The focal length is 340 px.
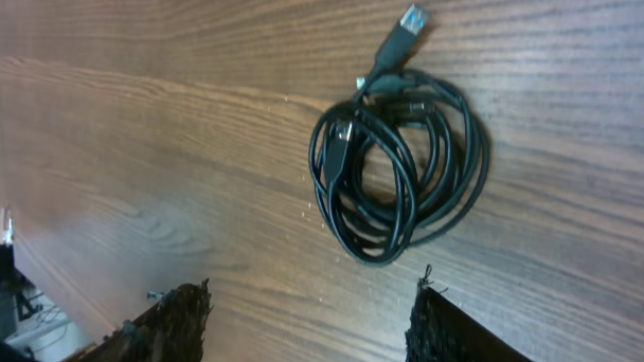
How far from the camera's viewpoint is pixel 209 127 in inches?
13.03

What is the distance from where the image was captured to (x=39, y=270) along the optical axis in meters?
0.630

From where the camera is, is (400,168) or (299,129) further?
(299,129)

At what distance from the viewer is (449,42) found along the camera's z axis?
8.23 inches

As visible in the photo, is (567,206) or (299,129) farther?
(299,129)

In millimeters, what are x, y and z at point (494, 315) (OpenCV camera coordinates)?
(108, 85, 218)

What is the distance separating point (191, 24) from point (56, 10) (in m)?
0.296

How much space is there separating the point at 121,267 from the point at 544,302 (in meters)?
0.481

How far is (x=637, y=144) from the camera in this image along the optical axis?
0.562 feet

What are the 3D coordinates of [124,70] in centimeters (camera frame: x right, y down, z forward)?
(-23.3, -13.1, 39.5)

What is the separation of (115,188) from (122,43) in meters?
0.181

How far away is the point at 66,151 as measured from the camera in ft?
1.653

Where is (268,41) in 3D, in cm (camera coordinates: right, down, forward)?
(-4.4, -11.5, 27.9)

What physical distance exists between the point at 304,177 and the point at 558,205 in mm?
170

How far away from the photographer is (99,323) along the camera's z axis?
0.522 m

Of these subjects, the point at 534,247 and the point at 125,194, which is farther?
the point at 125,194

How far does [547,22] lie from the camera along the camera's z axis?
0.183 m

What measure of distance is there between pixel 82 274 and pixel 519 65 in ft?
2.079

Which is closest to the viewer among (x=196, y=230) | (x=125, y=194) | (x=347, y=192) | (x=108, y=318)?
(x=347, y=192)

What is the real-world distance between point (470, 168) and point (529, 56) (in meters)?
0.068

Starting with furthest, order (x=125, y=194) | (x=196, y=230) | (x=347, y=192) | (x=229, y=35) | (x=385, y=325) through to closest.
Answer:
(x=125, y=194) > (x=196, y=230) > (x=229, y=35) > (x=385, y=325) > (x=347, y=192)

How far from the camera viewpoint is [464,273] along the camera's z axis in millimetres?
224

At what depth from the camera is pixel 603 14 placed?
0.561 feet
